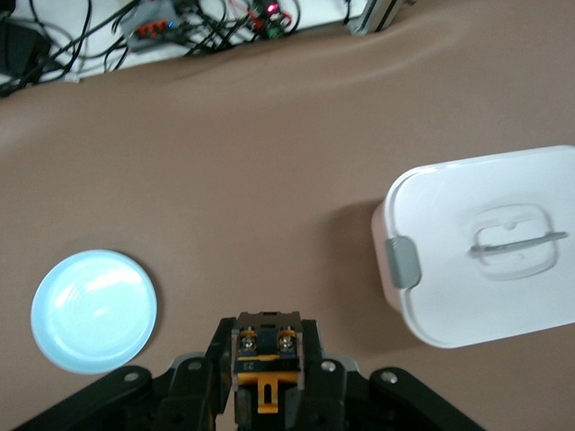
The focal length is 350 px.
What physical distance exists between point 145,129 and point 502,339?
70.7 centimetres

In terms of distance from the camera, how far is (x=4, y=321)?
53.7 centimetres

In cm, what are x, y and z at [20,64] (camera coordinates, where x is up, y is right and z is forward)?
(25.3, -44.0, 56.3)

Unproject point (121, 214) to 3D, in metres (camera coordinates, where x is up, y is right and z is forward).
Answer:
(0.008, -0.276, 0.567)

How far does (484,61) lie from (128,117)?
0.652 meters

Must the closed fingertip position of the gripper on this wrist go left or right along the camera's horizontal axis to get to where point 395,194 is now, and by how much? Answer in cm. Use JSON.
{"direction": "right", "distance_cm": 14.6}

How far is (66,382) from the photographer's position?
1.754 feet

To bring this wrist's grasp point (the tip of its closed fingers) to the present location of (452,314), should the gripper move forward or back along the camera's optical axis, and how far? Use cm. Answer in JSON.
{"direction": "forward", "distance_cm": 27.4}

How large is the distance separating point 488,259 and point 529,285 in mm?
66

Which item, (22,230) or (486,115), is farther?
(486,115)

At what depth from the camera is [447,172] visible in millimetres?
459

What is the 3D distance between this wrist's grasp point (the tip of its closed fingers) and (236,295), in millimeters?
415

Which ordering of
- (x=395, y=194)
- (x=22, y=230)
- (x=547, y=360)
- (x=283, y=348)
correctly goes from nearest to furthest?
1. (x=283, y=348)
2. (x=395, y=194)
3. (x=22, y=230)
4. (x=547, y=360)

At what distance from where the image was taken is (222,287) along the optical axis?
0.567 m

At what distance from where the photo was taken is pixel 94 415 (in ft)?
0.302

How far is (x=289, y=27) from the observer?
62.8 centimetres

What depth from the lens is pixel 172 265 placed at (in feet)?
1.852

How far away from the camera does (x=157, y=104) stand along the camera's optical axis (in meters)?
0.590

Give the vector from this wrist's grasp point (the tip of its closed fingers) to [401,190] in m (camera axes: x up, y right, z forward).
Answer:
(0.099, 0.153, 0.285)

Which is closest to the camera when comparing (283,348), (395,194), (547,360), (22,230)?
(283,348)

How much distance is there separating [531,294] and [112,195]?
2.078 feet

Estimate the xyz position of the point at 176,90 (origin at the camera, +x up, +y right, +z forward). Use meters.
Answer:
(0.222, -0.196, 0.595)

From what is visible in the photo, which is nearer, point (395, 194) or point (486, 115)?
point (395, 194)

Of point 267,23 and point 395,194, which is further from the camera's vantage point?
point 267,23

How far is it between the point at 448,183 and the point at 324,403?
42.9cm

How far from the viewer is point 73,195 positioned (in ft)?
1.851

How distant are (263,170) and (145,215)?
8.23 inches
